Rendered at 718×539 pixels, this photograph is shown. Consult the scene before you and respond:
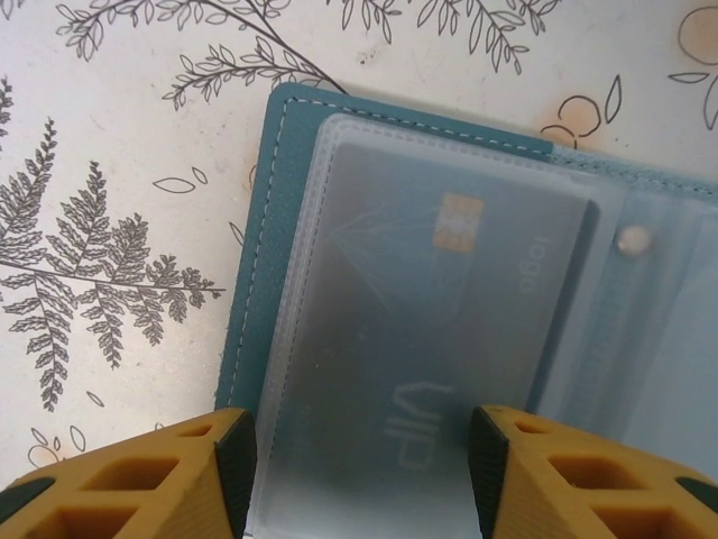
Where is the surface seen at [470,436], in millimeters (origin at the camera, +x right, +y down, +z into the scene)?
(23, 35, 93)

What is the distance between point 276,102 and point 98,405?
8.5 centimetres

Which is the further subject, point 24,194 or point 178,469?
point 24,194

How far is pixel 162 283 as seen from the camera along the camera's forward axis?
0.336ft

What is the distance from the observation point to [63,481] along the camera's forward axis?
0.063 metres

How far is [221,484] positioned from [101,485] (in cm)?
1.8

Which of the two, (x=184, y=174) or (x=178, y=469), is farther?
(x=184, y=174)

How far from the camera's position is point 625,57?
0.091m

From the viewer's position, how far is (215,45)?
0.094 m

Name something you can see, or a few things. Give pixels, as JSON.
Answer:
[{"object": "clear sleeve", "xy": [293, 337]}]

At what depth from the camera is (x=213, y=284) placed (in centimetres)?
10.2

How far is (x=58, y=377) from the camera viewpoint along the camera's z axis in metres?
0.107

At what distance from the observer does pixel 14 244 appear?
10.3 cm

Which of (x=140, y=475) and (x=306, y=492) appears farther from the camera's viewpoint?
(x=306, y=492)

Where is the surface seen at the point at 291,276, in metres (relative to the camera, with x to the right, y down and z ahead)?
(-0.015, 0.002, 0.094)

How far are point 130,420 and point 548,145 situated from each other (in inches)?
4.55

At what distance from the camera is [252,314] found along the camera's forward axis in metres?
0.097
